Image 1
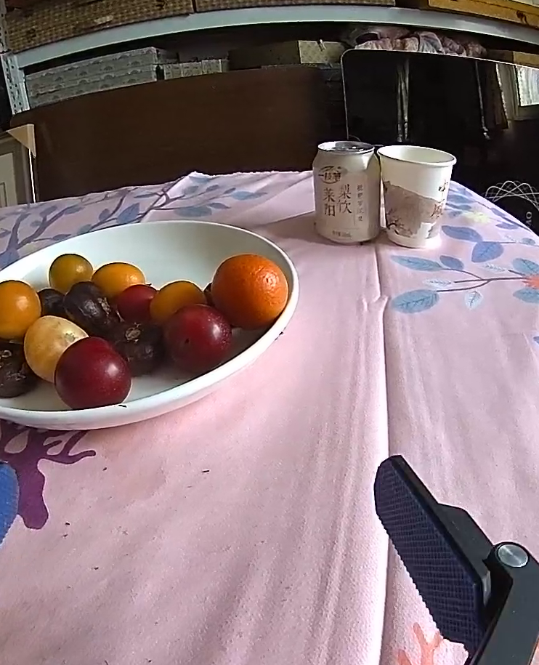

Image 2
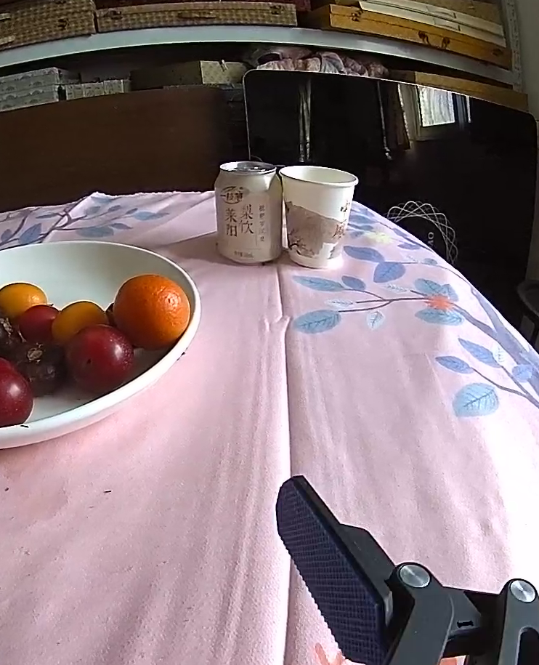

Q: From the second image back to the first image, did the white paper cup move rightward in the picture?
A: Yes.
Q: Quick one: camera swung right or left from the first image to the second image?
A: Right.
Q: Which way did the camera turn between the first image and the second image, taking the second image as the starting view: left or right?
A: Left.
